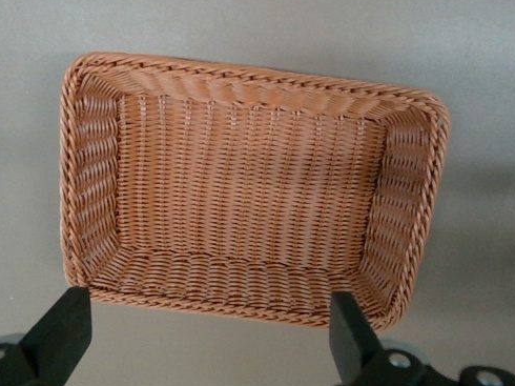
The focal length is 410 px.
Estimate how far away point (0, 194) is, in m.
0.45
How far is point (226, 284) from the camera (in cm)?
43.1
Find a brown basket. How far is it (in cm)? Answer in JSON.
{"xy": [231, 190], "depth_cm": 43.5}
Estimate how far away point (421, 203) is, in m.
0.37
